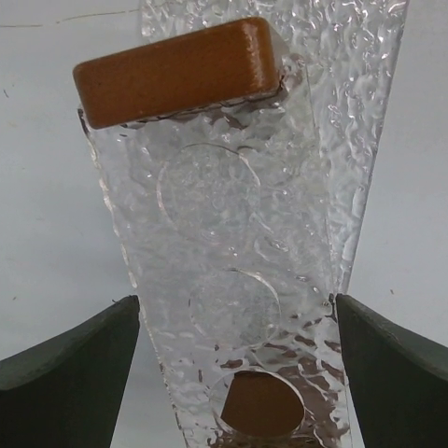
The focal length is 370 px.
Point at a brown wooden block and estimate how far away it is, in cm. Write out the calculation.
Pixel: (228, 63)
Edge pixels: (174, 37), (188, 109)
Apparent size = √((188 − 174)² + (109 − 37)²) = 73 px
Physical size ≈ 1.9 cm
Distance = focal length × physical size ÷ apparent size = 370 × 1.9 ÷ 73 = 9.6 cm
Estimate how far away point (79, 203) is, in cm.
17.1
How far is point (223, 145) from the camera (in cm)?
10.9
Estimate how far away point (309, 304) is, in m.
0.12
